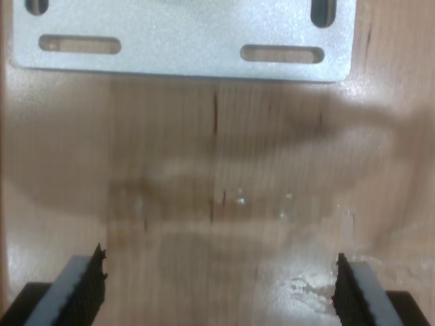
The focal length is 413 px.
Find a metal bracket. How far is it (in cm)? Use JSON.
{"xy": [184, 40], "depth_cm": 15.0}
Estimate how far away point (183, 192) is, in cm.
16.3
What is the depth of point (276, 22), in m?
0.149
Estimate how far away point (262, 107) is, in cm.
15.7
